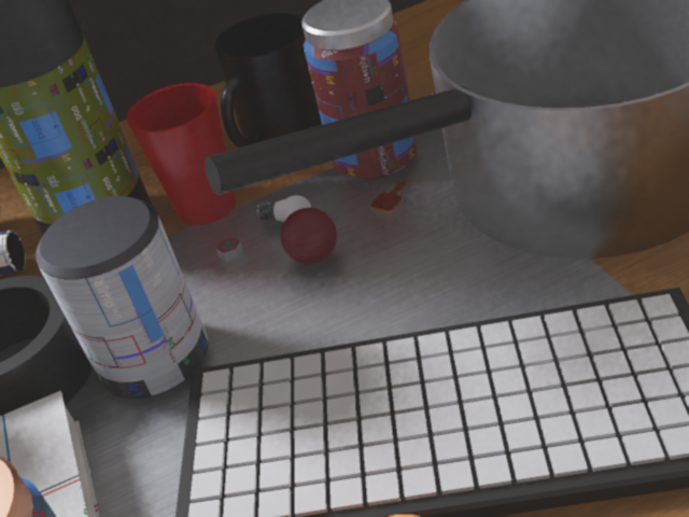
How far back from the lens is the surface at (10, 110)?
Maybe 60.1 cm.
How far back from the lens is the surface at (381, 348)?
Maybe 53.5 cm.
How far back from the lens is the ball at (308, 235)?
Maybe 60.8 cm.
